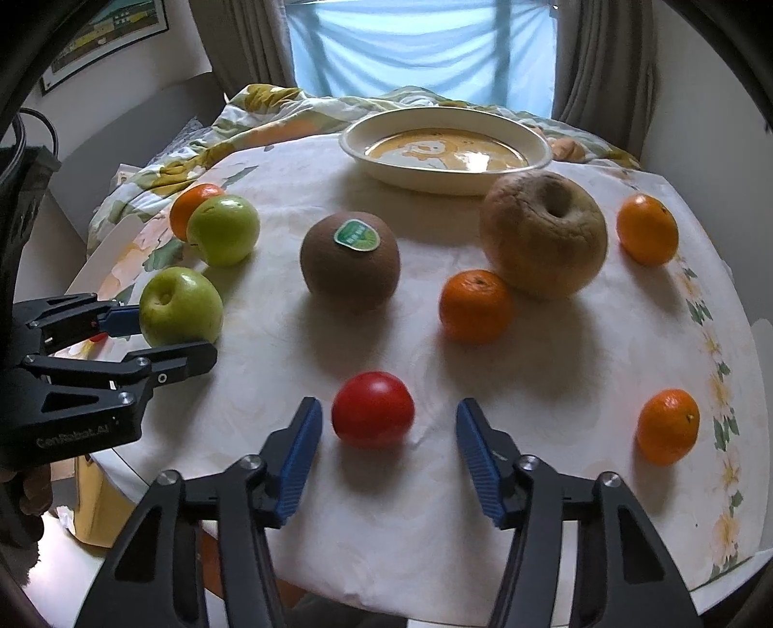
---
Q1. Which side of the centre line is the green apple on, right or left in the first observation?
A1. Left

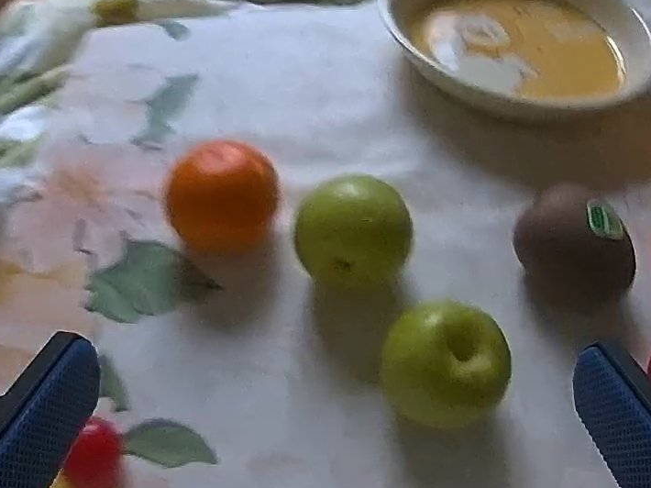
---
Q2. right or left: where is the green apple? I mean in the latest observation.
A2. Right

